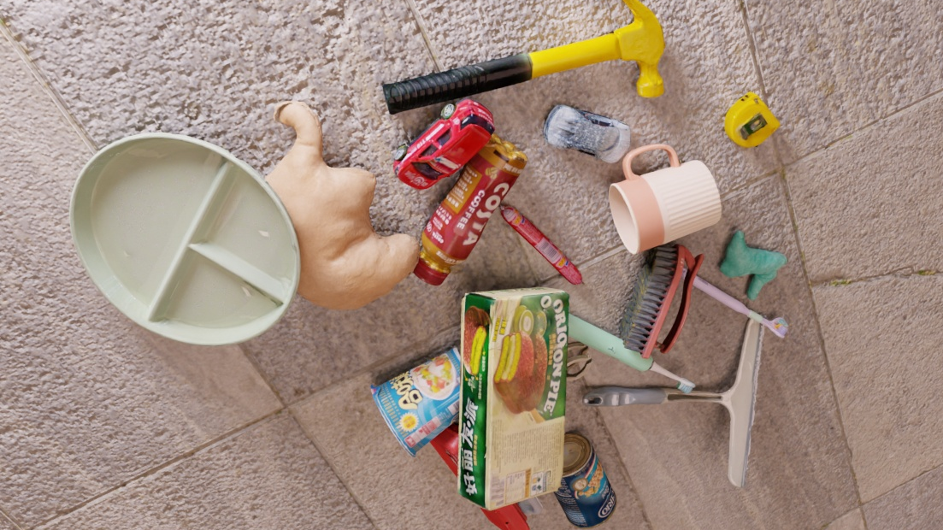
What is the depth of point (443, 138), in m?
0.784
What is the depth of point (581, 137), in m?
0.851
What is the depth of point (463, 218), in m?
0.824
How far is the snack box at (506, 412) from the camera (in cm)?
90.2
